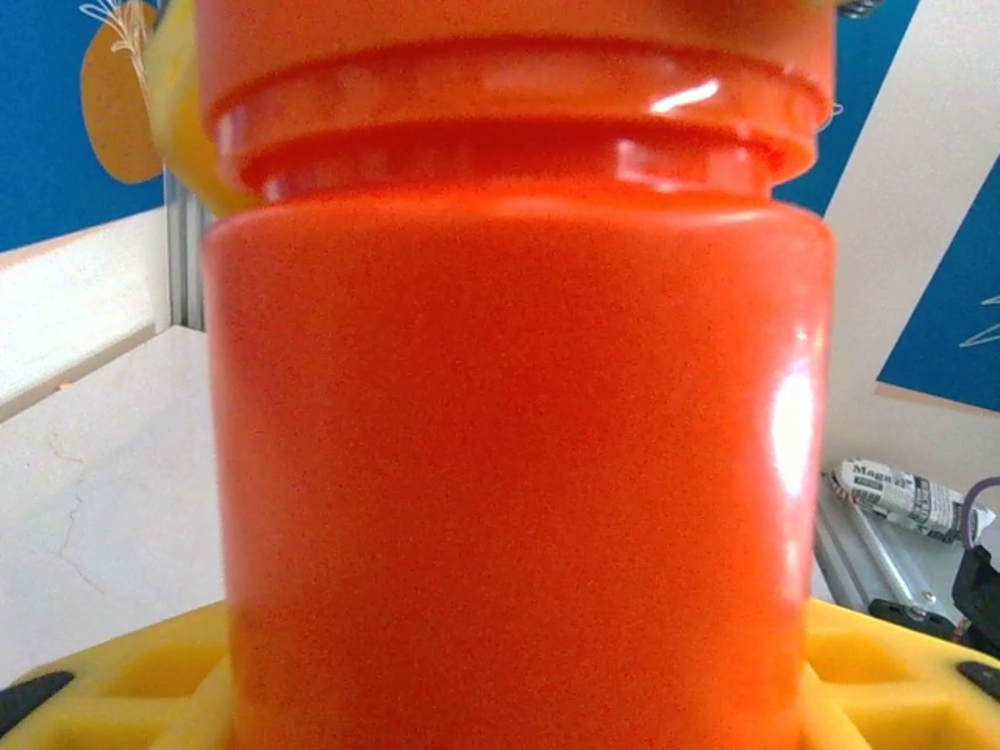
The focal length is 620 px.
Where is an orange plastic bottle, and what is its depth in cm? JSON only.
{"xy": [519, 313], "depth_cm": 4.7}
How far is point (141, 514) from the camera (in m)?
0.440
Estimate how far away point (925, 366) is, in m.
0.641
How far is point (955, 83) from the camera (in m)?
0.538
